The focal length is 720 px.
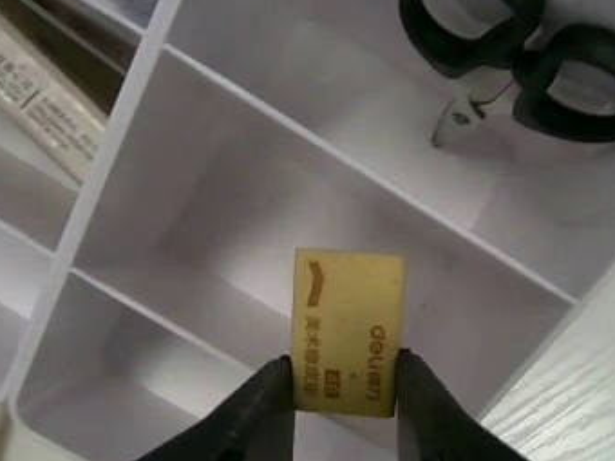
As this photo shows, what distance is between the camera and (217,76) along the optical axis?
0.441 ft

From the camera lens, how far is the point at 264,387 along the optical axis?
0.122m

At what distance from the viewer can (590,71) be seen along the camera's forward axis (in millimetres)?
139

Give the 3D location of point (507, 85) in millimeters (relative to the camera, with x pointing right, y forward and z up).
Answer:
(48, 171, 35)

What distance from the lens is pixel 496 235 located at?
0.228m

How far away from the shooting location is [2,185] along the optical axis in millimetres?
209

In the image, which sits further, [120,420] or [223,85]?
[120,420]

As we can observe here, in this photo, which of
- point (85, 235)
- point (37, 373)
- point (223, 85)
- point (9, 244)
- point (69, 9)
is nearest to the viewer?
point (223, 85)

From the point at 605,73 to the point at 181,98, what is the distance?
0.285 feet

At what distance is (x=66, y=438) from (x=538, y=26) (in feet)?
0.493

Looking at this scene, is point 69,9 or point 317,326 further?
point 69,9

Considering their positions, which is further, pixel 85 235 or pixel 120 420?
pixel 120 420

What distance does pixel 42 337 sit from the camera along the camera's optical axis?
16.6cm

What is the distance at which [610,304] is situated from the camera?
250mm

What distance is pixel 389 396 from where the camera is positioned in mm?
140

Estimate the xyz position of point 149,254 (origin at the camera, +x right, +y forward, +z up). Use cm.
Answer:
(-4.9, 22.9, -0.8)

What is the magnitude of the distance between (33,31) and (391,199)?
0.111 metres

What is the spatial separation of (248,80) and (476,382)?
0.395ft

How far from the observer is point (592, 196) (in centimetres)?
16.2

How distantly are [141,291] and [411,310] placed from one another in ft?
0.348

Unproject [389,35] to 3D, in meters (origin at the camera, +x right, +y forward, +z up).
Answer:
(0.024, 0.209, 0.056)

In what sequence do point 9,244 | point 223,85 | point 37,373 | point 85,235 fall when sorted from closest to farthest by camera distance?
point 223,85 < point 85,235 < point 37,373 < point 9,244

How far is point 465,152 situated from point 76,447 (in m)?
0.153
